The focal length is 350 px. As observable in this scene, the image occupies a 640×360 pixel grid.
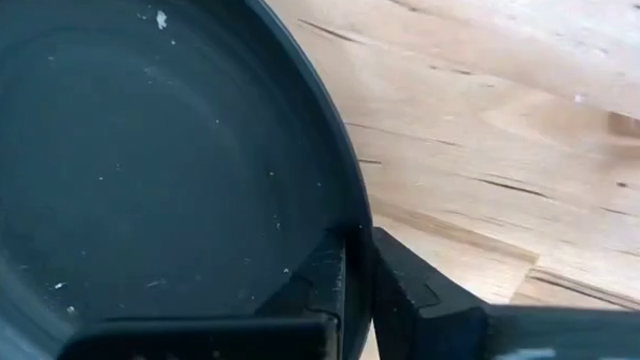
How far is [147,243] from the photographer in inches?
5.03

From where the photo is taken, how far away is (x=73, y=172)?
12.3 cm

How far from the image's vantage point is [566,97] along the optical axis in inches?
3.34

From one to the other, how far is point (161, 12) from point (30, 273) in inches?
4.59

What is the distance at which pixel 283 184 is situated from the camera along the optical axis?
4.43 inches

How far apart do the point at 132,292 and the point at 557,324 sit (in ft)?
0.468

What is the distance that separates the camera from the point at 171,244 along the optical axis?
12.6 centimetres

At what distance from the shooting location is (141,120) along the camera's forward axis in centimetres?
11.4

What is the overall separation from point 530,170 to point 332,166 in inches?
2.12

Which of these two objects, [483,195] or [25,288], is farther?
[25,288]

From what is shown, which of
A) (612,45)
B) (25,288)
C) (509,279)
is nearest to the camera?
(612,45)

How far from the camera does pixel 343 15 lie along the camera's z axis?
9.0cm

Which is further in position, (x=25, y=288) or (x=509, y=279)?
(x=25, y=288)

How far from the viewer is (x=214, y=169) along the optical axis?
116 mm

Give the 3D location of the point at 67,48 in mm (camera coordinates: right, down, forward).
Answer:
(-79, -41, 110)

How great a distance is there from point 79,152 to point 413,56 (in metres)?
0.114

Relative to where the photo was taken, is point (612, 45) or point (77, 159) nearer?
point (612, 45)

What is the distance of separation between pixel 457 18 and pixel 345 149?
43mm

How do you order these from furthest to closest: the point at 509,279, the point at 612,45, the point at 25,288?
1. the point at 25,288
2. the point at 509,279
3. the point at 612,45

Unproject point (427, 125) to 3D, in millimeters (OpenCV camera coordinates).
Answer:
(29, -15, 94)

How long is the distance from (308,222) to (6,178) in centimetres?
11.2

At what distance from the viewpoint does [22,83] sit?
0.376 ft

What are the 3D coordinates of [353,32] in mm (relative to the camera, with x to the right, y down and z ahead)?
(9, -38, 91)
